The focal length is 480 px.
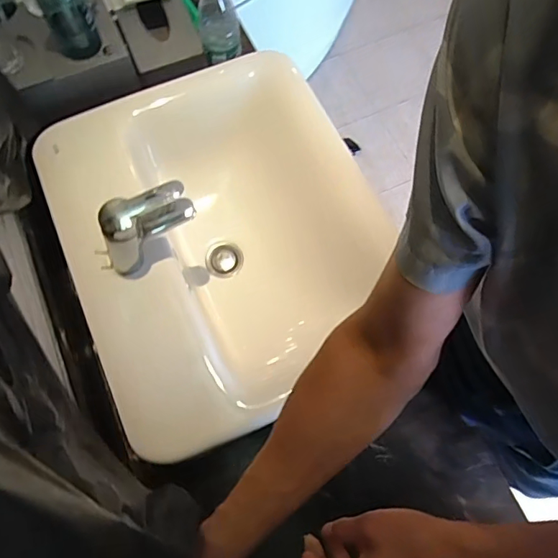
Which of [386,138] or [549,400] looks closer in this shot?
[549,400]

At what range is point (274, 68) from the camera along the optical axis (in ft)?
2.65

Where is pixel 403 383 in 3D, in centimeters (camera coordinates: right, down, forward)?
(10.2, 8.6, 39.5)

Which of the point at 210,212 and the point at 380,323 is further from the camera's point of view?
the point at 210,212

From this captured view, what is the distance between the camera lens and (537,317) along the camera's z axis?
300 mm

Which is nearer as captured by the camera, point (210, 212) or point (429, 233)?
point (429, 233)

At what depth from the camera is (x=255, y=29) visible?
1.35 m

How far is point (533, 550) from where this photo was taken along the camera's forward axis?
1.182ft

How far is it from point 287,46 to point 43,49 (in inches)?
37.46

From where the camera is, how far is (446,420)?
702 mm

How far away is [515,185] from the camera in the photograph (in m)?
0.25

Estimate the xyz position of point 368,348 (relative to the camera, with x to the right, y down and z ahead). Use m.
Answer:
(0.075, 0.058, 0.402)

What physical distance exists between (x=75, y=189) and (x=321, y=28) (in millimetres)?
1184

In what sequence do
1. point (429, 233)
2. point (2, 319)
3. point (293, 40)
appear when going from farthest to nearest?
1. point (293, 40)
2. point (2, 319)
3. point (429, 233)

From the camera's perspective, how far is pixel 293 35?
150.7cm

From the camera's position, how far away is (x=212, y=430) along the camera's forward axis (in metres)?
0.59

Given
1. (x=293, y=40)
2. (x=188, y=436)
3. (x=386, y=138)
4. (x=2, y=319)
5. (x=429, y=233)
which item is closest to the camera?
(x=429, y=233)

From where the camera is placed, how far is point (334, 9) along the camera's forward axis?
1.60m

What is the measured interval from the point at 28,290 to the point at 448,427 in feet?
2.01

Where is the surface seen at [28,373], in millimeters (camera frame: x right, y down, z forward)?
(-204, 77, 392)

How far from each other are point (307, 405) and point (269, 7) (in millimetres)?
1224

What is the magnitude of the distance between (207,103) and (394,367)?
58.1cm

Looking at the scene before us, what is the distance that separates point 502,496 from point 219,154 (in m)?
0.67
